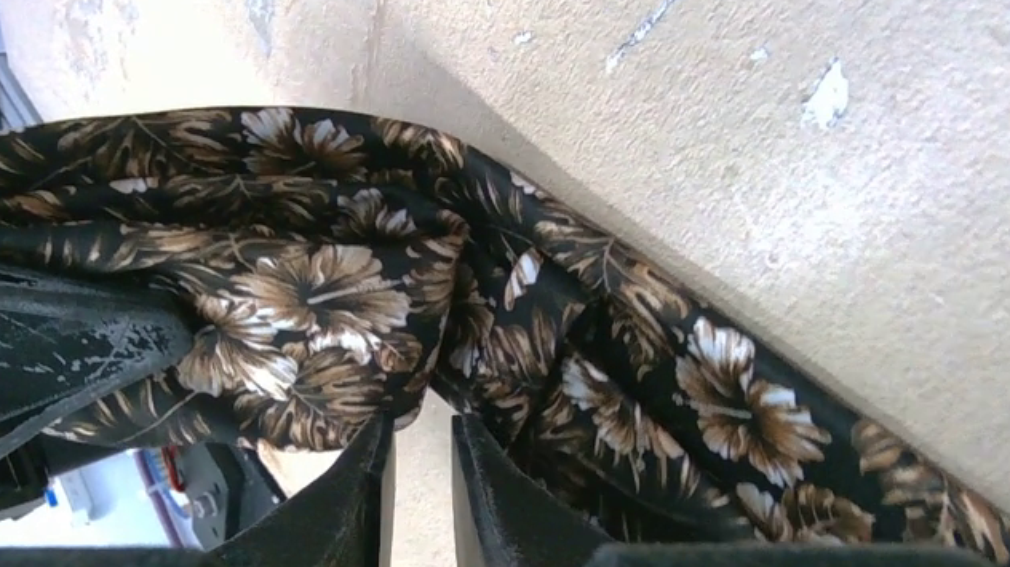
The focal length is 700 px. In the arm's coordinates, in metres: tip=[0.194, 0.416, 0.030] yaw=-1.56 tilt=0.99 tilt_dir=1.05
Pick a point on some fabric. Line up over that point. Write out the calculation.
Fabric: pixel (381, 272)
Where the gripper would land: (422, 425)
Gap right in the picture ≈ 0.004 m
Gap up in the picture ≈ 0.039 m
Picture right, in the arm's axes = (cos(yaw), sin(yaw)) = (cos(-1.56), sin(-1.56)) = (0.011, -1.000)
Picture up, in the arm's axes = (-sin(yaw), cos(yaw)) = (1.000, 0.011)
Move = gap right × picture right + gap up × picture up = 0.004 × (0.011, -1.000) + 0.039 × (1.000, 0.011) = (0.039, -0.004) m
New position = tip + move = (0.194, 0.416) + (0.039, -0.004) = (0.233, 0.412) m
Distance to move = √(0.039² + (-0.004)²) = 0.039 m
Lined up before moving (within 0.02 m)? 0.039 ≥ 0.02, so no
